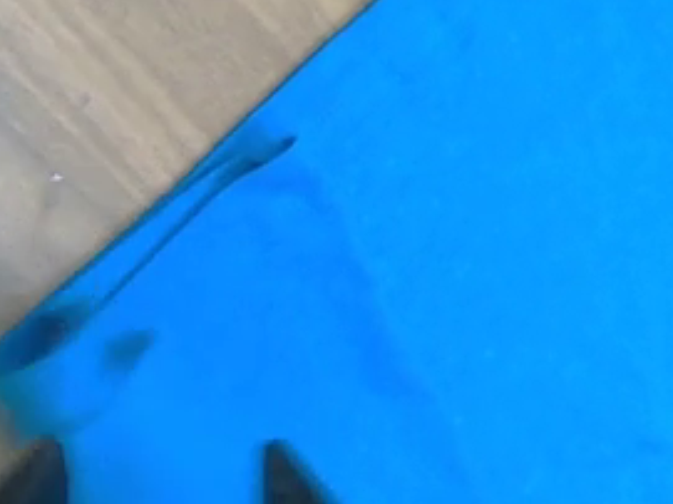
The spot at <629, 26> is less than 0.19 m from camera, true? Nope
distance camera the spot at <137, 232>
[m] 0.239 m
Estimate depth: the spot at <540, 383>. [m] 0.309 m
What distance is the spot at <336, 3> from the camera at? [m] 0.273 m
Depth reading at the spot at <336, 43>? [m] 0.272 m
